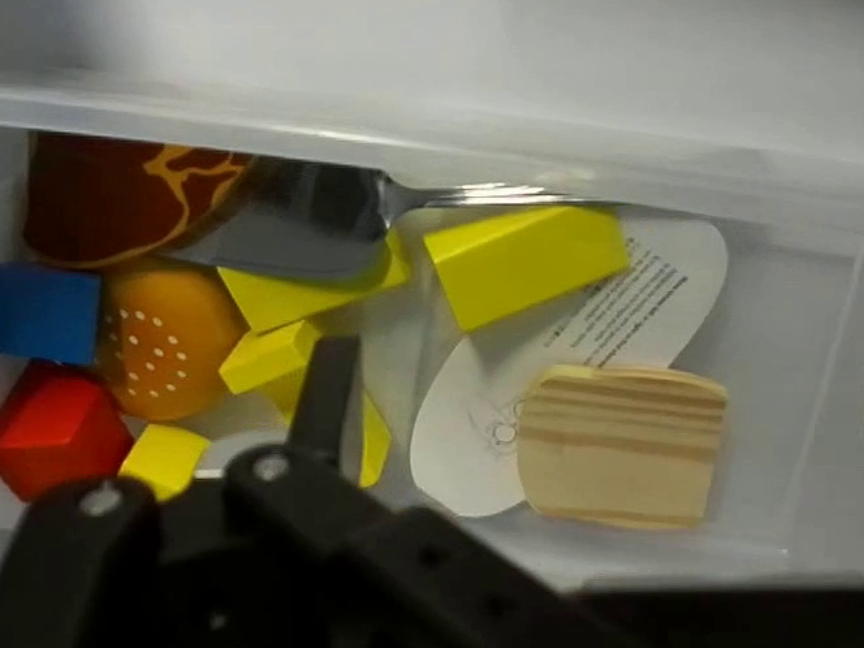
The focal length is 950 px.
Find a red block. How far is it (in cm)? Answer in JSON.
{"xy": [55, 440], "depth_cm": 30.7}
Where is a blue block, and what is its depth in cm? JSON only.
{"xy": [38, 297], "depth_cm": 30.2}
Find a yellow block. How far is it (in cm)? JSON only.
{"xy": [518, 258], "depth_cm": 28.9}
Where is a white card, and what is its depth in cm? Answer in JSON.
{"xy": [622, 323], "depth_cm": 31.6}
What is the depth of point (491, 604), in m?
0.09
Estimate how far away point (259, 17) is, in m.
0.31
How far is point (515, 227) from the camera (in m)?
0.29
